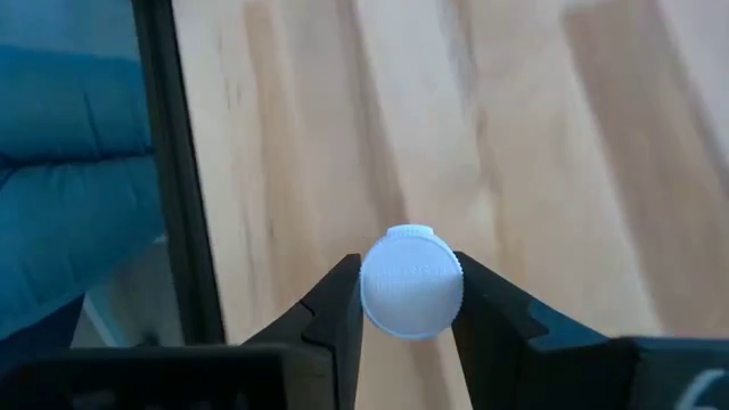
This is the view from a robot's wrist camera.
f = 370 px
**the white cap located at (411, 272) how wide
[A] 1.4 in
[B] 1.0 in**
B

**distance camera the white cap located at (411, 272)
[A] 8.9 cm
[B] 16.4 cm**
A

